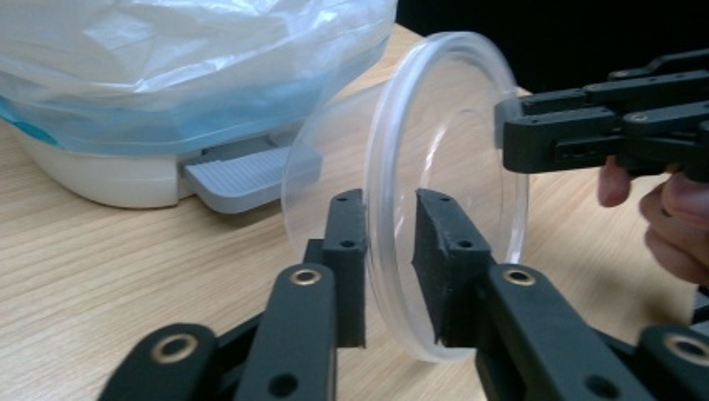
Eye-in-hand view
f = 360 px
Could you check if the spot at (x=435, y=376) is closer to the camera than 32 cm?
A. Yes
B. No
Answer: A
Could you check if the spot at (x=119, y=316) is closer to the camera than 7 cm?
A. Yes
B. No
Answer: B
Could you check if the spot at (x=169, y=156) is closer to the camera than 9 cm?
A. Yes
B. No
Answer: B
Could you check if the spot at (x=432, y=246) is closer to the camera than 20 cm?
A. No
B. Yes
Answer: B
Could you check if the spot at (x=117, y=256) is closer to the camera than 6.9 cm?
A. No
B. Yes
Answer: A
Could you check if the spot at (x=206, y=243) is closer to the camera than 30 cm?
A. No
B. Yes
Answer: B
